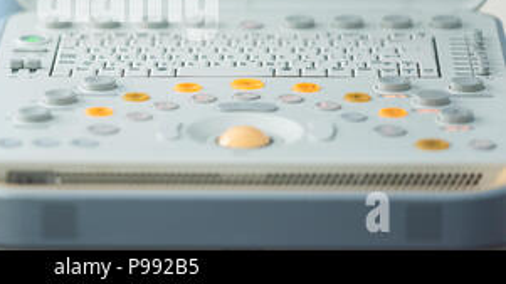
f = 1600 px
How much larger is the depth of the keyboard at (x=254, y=51) than that of the spot at pixel (x=259, y=157)? No need to be exact.
15 cm.
What's the distance from my viewpoint to the gray button at (x=247, y=108)? No need to be exact.
100 cm.
If I'm looking through this camera, how far away is the round knob at (x=244, y=138)? No need to be exact.
96 cm.
What distance is there between the keyboard at (x=254, y=51) and the gray button at (x=247, y=108)? No need to be exact.
9 cm.
Checking: how far is the spot at pixel (x=259, y=157) from the spot at pixel (x=69, y=44)? No need to be exact.
21 cm.
